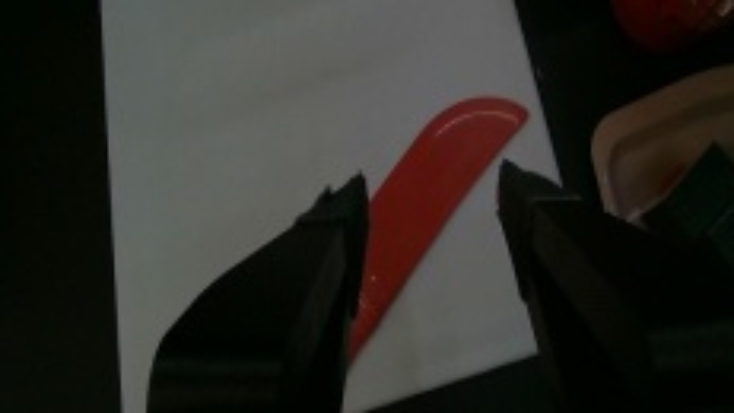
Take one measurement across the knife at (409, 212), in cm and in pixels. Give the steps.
Physical size ≈ 3.8 cm
Opposite edges: (380, 192), (436, 232)
Apparent size = √((436 − 380)² + (232 − 192)²) = 69 px
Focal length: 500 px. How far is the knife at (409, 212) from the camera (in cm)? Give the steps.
Distance from the camera = focal length × physical size / apparent size = 500 × 3.8 / 69 = 27.5 cm
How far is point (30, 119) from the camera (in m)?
0.33
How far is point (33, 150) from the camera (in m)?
0.32
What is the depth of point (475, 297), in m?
0.27
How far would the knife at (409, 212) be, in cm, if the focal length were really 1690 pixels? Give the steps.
Distance from the camera = focal length × physical size / apparent size = 1690 × 3.8 / 69 = 93.1 cm
